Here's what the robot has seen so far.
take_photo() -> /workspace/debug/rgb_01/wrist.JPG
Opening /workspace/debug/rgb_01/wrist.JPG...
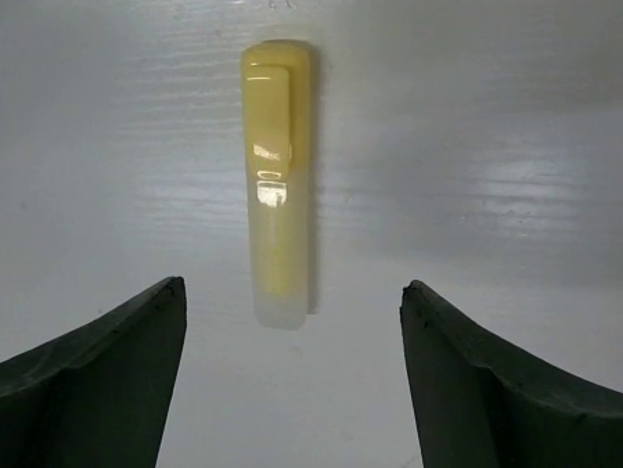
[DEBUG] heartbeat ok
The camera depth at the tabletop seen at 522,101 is 7.1 inches.
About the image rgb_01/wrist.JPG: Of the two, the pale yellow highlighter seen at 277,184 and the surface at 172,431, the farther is the surface at 172,431.
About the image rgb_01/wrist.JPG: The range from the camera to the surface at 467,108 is 7.3 inches.
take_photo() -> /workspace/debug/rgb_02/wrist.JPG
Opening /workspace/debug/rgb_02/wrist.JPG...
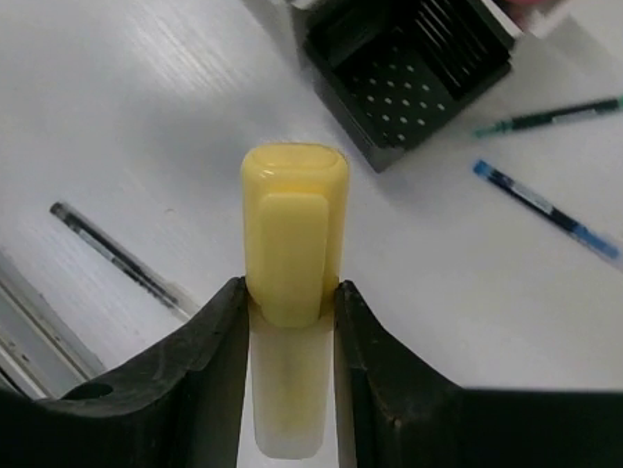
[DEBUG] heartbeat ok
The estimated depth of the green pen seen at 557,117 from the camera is 14.4 inches.
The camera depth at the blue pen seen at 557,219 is 14.4 inches.
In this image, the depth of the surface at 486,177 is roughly 14.5 inches.
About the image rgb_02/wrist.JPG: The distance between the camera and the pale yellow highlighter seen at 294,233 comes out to 4.6 inches.
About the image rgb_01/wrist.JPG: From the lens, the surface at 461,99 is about 7.2 inches away.
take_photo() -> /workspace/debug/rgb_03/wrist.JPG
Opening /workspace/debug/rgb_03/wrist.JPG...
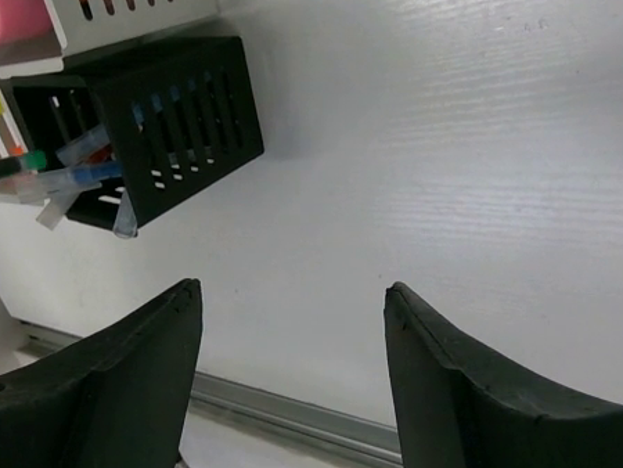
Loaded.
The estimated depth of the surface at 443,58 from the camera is 10.0 inches.
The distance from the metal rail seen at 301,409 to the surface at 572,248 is 11.7 inches.
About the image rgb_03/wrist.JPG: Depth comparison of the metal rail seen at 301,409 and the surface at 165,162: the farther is the metal rail seen at 301,409.
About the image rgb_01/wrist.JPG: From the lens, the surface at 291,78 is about 7.0 inches away.
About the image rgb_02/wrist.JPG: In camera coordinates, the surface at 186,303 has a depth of 14.9 inches.
